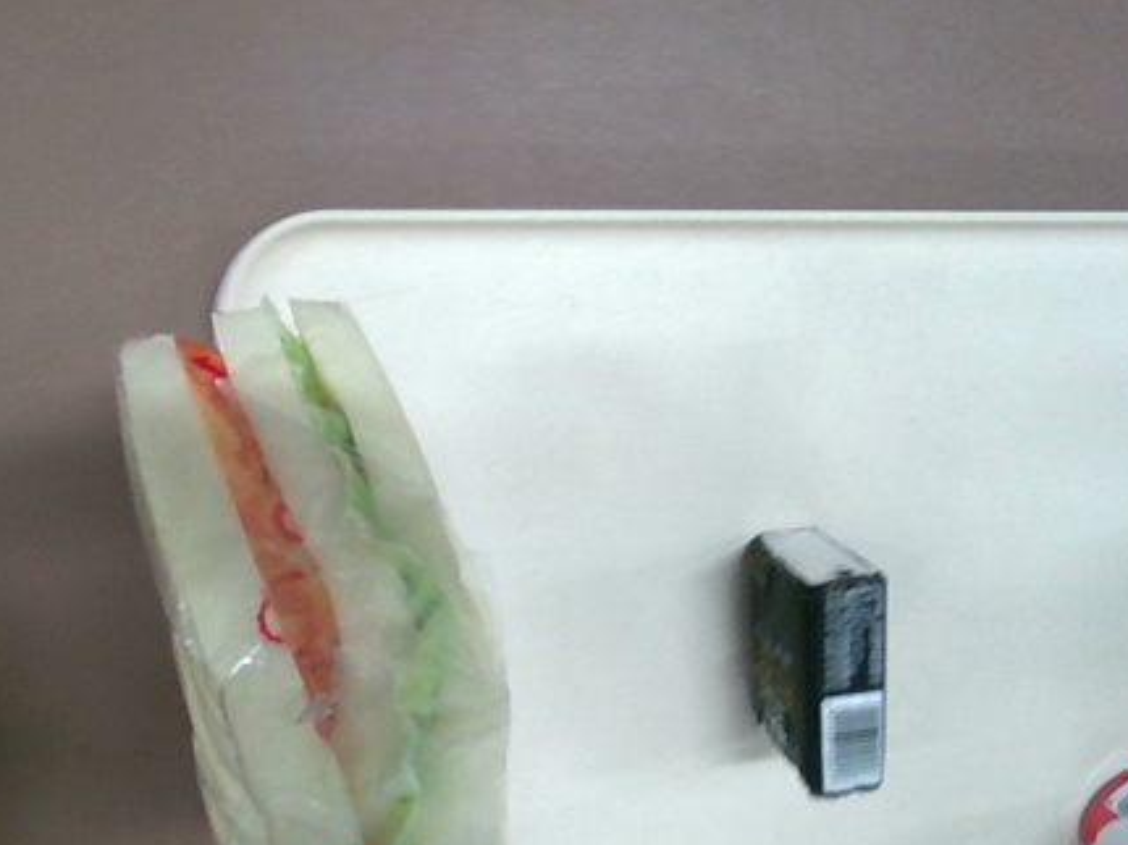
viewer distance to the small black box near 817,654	31.2 cm
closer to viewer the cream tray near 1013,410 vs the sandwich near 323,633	The sandwich
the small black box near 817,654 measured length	8.6 cm
